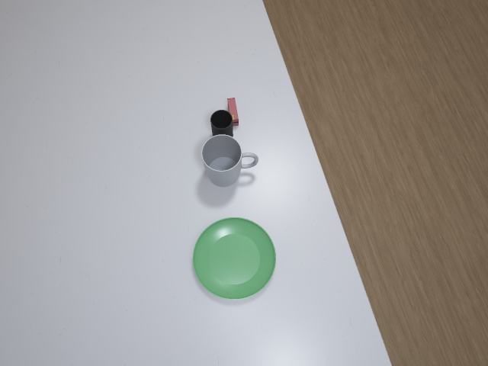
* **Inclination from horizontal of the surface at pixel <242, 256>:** 0 deg
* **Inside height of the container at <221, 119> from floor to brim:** 7.9 cm
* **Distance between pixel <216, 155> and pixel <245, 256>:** 25.4 cm
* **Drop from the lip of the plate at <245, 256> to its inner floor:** 1.6 cm
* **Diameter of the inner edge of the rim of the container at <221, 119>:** 4.8 cm
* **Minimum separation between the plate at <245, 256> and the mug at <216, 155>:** 8.0 cm
